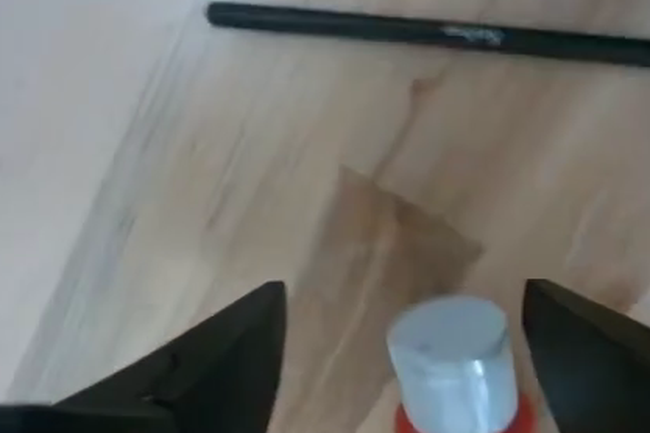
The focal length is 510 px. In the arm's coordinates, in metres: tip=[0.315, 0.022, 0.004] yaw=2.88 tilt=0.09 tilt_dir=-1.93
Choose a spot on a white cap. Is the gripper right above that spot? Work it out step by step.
White cap: at (457, 388)
Spot straight below the gripper: (407, 277)
Offset right in the image ≈ 0.008 m
Offset up in the image ≈ -0.014 m
Image right, in the arm's axes = (cos(yaw), sin(yaw)) = (cos(2.88), sin(2.88)) = (-0.966, 0.259)
Image up, in the arm's axes = (-sin(yaw), cos(yaw)) = (-0.259, -0.966)
Move = offset right × image right + offset up × image up = 0.008 × (-0.966, 0.259) + (-0.014) × (-0.259, -0.966) = (-0.004, 0.016) m
Target = tip + move = (0.315, 0.022) + (-0.004, 0.016) = (0.311, 0.038) m
Length of the move = √((-0.004)² + 0.016²) = 0.016 m
Lined up (within 0.02 m)? 0.016 < 0.02, so yes
